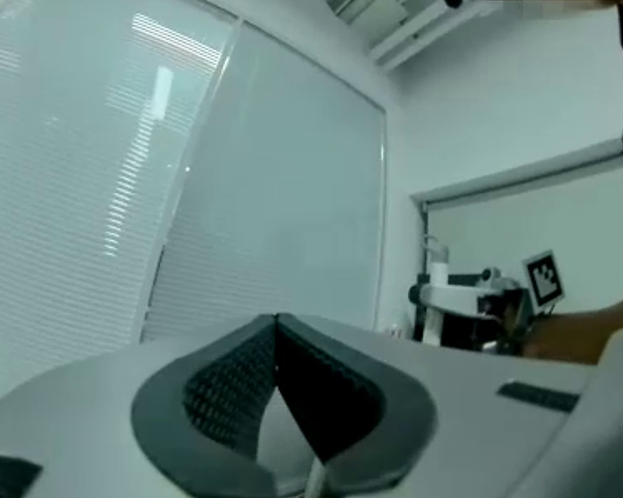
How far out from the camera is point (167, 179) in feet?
2.490

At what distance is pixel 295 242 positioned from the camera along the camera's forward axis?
109.0 centimetres

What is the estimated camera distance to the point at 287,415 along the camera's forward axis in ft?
3.373

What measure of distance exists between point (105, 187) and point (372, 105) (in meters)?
1.608

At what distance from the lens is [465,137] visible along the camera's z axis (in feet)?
4.468

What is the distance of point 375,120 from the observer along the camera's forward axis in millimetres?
1518

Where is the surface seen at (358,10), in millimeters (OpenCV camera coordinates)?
(414, -1690, 1326)

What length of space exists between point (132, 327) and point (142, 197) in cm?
43.4

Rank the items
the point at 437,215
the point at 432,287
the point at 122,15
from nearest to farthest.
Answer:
the point at 432,287 < the point at 122,15 < the point at 437,215

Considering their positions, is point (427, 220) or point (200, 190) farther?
point (427, 220)

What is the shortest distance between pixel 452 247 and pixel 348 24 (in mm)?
1748

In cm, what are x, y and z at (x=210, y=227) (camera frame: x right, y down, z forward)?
(-36.4, -7.2, 86.0)

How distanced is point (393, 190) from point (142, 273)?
143.1 centimetres

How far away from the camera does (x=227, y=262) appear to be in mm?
899

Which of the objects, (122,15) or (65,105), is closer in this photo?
(65,105)

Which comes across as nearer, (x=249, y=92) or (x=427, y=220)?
(x=249, y=92)

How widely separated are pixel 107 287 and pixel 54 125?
57.3 cm

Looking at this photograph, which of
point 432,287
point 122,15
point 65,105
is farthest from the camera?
point 122,15

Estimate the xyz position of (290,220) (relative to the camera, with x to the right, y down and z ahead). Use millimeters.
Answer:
(-89, -121, 1075)

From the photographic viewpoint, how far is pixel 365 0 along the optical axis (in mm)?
1243

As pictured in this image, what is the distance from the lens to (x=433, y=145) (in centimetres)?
153.9

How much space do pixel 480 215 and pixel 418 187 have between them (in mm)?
425

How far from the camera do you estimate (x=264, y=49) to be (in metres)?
1.003
